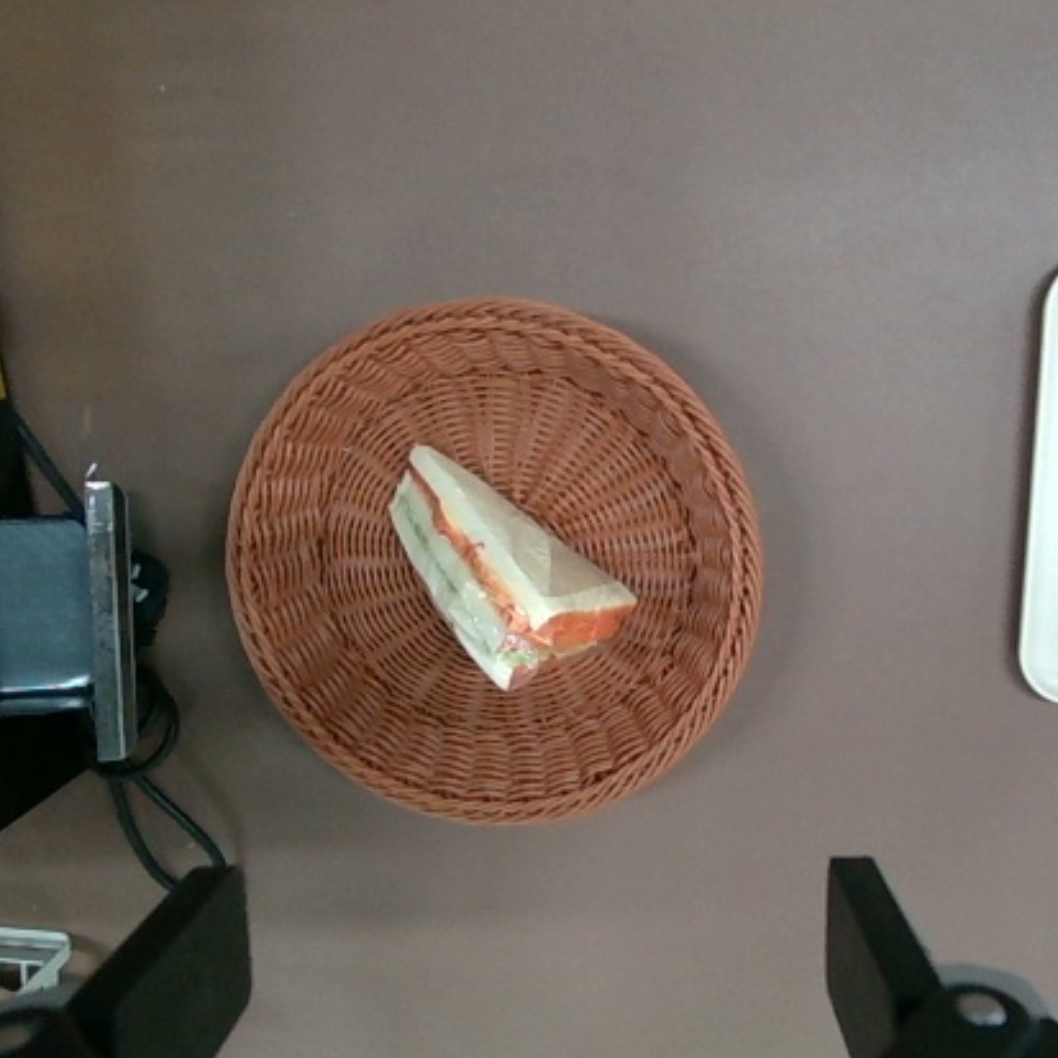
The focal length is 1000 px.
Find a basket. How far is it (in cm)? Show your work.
Location: (331, 659)
Edges: (226, 562), (762, 562)
Apparent size = 762 - 226 = 536 px
Actual size ≈ 29.2 cm
Depth = focal length * actual size / apparent size = 1000 * 29.2 / 536 = 54.5 cm
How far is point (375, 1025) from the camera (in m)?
0.663
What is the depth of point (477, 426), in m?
0.567
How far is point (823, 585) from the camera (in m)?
0.599
